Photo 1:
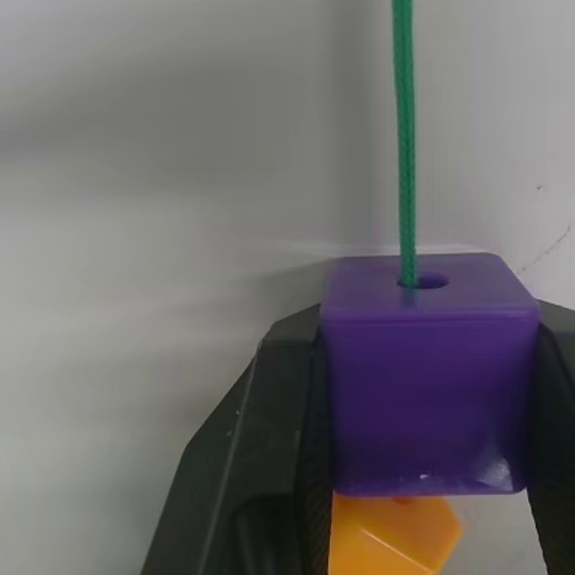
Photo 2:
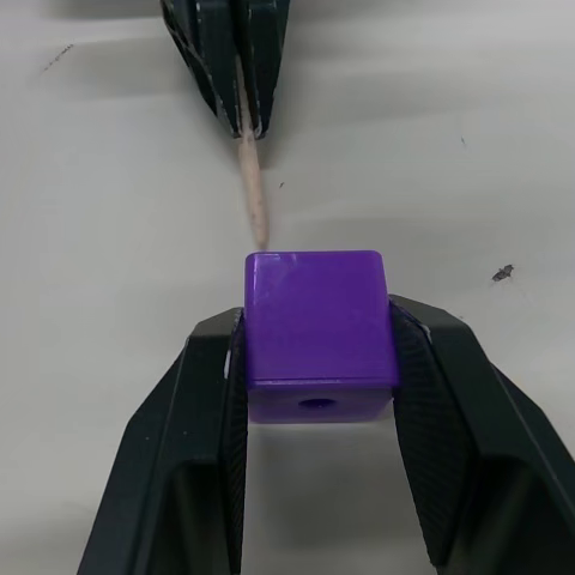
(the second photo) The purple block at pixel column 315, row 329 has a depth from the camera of 85 mm.
